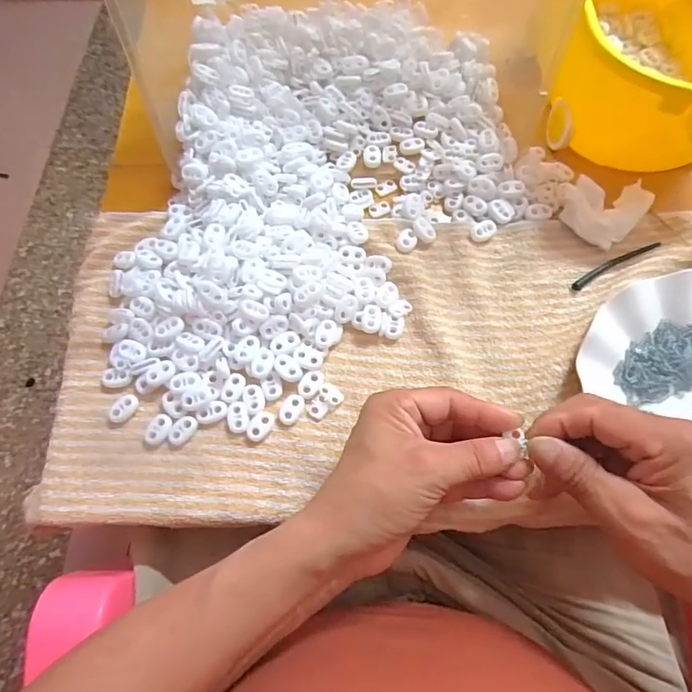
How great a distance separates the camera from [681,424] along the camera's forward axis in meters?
0.245

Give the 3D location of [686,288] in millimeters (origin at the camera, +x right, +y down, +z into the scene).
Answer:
(256, -43, 366)

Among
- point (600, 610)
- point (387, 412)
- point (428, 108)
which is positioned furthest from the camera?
point (428, 108)

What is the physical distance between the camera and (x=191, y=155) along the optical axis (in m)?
0.397

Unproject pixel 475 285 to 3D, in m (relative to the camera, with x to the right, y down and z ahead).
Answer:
(0.103, -0.048, 0.383)

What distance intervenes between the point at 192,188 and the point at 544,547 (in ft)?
1.296

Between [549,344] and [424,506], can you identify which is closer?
[424,506]

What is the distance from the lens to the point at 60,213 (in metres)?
1.034

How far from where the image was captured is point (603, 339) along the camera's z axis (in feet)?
1.166

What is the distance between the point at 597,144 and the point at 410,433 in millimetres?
302

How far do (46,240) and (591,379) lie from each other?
106.9cm

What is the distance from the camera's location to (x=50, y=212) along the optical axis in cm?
101.8

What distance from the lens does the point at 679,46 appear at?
0.455 m

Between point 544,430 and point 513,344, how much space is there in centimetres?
10.5

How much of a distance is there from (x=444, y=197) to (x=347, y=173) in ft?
0.282

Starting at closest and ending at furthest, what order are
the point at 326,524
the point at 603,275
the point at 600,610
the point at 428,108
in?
the point at 326,524 < the point at 600,610 < the point at 603,275 < the point at 428,108

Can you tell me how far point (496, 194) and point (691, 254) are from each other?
15.8 cm

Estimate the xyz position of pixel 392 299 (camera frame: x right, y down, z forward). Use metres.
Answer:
(0.036, -0.036, 0.373)

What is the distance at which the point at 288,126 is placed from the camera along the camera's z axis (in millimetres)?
411

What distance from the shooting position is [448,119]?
427mm

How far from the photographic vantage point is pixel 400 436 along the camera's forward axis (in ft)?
0.891

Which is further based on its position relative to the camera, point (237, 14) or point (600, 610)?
point (237, 14)

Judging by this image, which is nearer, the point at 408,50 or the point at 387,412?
the point at 387,412
